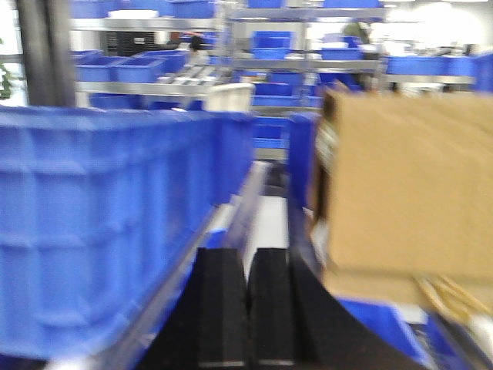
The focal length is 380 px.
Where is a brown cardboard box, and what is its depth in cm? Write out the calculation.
Position in the image: (409, 185)
Opposite edges: (410, 272), (413, 97)
Size in pixels = √((413 − 410)² + (272 − 97)²) = 175 px
True size ≈ 14.9 cm
Distance from the camera = focal length × true size / size in pixels = 380 × 14.9 / 175 = 32.4 cm
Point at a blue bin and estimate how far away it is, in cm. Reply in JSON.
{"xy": [108, 216], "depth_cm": 27.6}
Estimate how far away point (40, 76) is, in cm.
87.6
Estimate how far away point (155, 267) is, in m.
0.379
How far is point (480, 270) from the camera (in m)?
0.329
